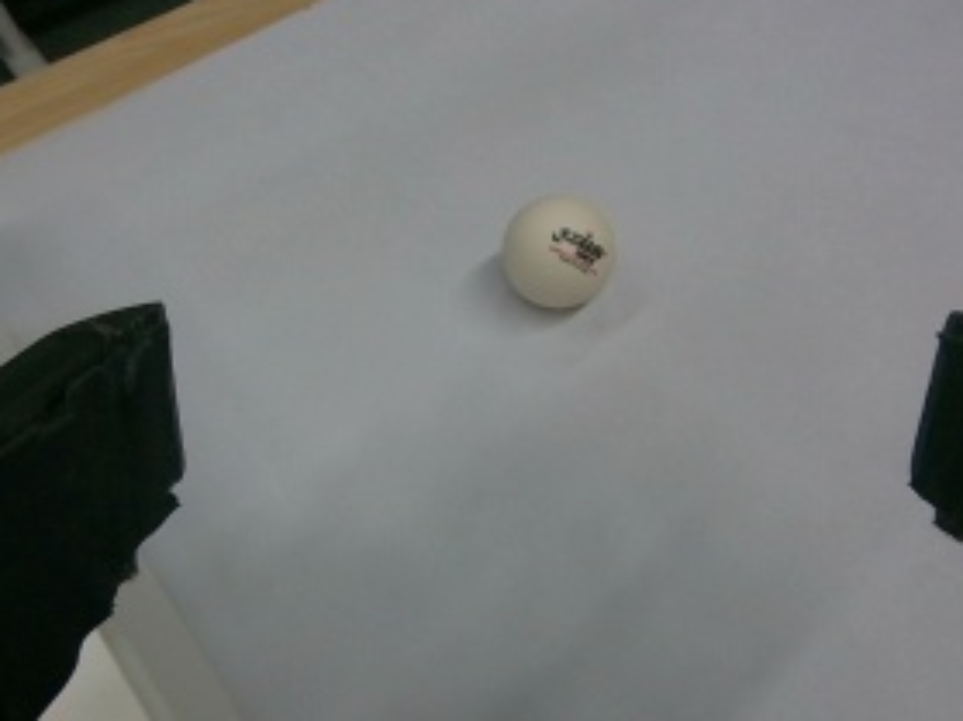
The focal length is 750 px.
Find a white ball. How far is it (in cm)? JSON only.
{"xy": [560, 232], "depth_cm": 25.0}
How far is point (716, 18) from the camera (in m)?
0.391
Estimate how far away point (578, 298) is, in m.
0.260
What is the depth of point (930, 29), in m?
0.374
